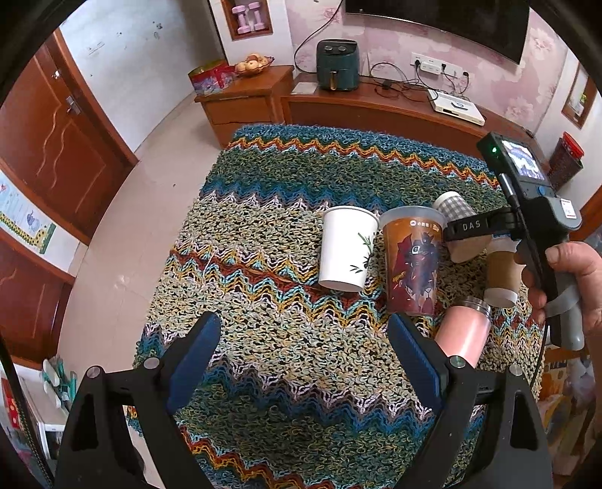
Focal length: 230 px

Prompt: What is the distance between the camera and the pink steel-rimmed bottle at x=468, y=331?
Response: ~0.19 metres.

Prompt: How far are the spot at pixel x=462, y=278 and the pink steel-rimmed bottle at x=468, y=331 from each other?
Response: ~0.11 metres.

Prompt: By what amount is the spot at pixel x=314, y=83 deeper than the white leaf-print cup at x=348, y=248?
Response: ~0.87 metres.

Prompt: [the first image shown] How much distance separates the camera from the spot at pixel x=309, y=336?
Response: ~0.27 metres.

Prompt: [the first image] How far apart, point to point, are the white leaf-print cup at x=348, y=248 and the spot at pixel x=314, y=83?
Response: ~1.32 metres.

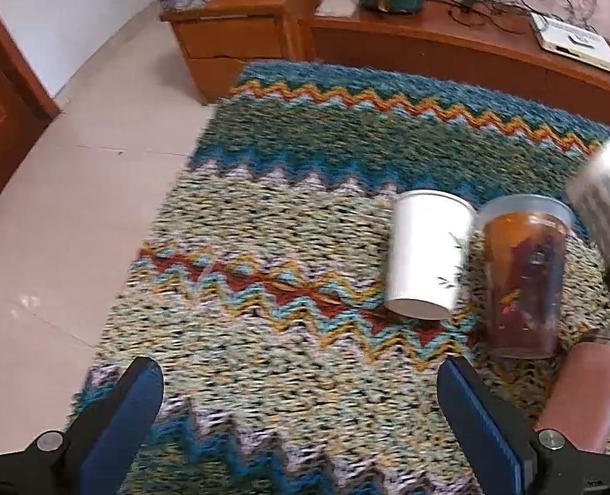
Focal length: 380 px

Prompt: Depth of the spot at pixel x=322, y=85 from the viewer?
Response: ~0.46 metres.

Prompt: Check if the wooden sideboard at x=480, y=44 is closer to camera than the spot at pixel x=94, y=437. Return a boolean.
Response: False

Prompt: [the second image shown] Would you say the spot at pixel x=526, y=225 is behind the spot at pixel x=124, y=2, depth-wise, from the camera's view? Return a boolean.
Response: False

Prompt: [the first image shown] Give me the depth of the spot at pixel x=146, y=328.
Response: ~0.29 metres.

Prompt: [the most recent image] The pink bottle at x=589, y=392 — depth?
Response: ~0.20 metres.

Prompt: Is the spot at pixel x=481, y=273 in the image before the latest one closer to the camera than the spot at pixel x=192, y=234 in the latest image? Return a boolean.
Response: True

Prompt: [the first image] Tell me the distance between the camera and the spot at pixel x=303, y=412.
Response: ~0.23 metres.

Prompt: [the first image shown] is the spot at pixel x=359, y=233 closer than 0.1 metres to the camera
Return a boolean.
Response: False

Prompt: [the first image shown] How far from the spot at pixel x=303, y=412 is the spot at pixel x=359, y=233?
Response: ~0.22 metres.

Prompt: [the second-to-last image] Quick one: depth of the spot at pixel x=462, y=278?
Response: ~0.27 metres.

